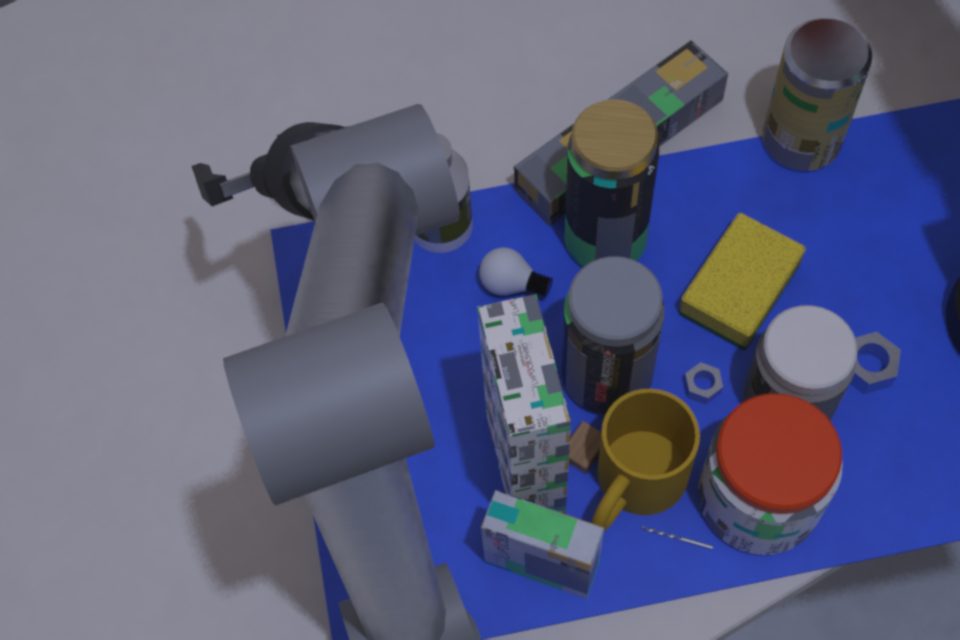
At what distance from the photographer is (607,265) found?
0.947 metres

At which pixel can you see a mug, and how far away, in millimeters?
(645,448), 1025 millimeters

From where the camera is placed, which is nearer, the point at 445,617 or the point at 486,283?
the point at 445,617

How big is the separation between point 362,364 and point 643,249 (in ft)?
1.818

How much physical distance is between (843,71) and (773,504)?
340 millimetres

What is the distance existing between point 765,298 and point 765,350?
10.4 centimetres

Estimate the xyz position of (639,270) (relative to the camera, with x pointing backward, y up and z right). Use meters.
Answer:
(-0.945, 0.034, 0.110)

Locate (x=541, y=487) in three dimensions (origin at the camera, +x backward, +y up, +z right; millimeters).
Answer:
(-937, -114, 42)

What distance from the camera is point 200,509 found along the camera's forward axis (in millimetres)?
1025

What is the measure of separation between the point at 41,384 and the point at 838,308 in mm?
626

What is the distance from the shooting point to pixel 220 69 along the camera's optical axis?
1.203 meters

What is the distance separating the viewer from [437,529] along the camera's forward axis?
1008mm

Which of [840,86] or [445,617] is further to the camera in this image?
[840,86]

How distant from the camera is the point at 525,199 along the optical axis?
1.123 m

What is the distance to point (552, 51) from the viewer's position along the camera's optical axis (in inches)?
47.17

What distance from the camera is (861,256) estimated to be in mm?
1094

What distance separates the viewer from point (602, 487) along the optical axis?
1.012 meters

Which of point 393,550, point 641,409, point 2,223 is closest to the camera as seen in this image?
point 393,550
